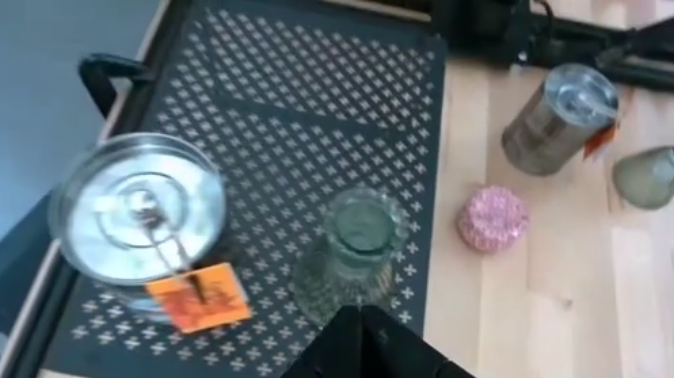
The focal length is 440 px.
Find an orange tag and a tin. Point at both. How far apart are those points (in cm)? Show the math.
Orange tag: at (195, 316), depth ≈ 21.1 cm
Tin: at (139, 205), depth ≈ 19.6 cm
Offset across the image ≈ 5.6 cm
Depth offset = 21.1 - 19.6 = 1.5 cm
Distance = √(offset across the image² + depth offset²) = √(5.6² + 1.5²) = 5.8 cm
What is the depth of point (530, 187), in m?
0.484
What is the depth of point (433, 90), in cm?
35.0
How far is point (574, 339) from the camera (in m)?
0.422
